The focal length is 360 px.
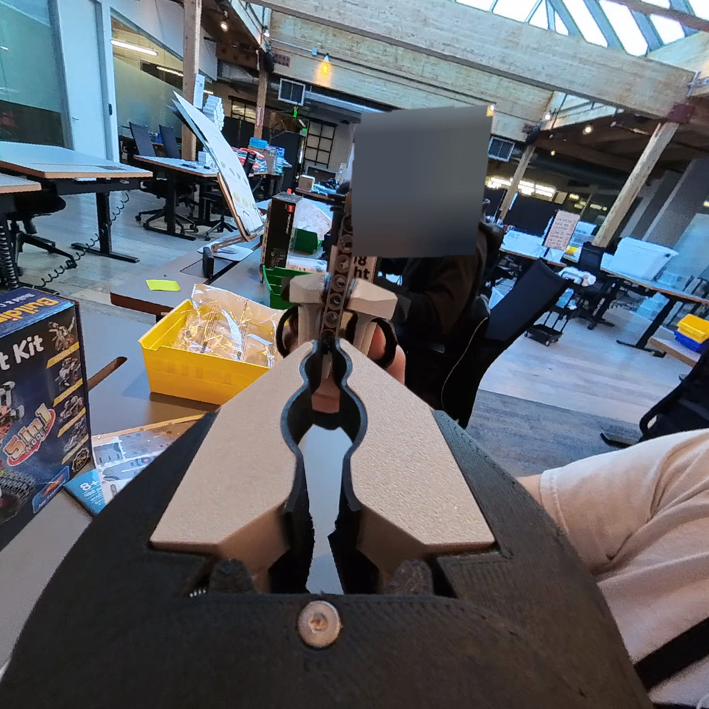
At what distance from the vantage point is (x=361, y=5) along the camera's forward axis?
207.25 inches

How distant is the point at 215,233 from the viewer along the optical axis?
470.1 cm

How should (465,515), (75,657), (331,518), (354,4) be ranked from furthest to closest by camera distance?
(354,4) > (331,518) > (465,515) > (75,657)

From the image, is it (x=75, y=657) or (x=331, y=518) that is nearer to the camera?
(x=75, y=657)

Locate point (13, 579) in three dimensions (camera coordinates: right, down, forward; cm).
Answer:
(-32.6, 21.6, 30.4)

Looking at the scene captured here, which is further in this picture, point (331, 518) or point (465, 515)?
point (331, 518)

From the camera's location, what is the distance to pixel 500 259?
4.69 m

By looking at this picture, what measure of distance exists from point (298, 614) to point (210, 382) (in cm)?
58.1

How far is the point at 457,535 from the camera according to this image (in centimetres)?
6.5

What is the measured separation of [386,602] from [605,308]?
6187 mm

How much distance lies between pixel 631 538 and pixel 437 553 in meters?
0.39

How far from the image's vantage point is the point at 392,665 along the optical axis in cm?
4.4

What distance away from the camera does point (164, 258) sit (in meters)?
3.39

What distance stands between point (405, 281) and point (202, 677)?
1.27m

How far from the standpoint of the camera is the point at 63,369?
0.35 m

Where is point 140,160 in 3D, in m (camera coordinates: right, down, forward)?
(-2.285, -2.048, 3.785)

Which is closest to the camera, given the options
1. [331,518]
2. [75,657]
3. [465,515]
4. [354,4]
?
[75,657]

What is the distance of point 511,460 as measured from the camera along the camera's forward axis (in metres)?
1.93

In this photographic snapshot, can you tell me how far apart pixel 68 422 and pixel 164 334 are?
276 millimetres

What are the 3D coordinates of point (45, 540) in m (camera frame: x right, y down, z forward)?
(-0.326, 0.197, 0.340)

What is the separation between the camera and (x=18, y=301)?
320 millimetres

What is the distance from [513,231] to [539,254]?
1.05 meters
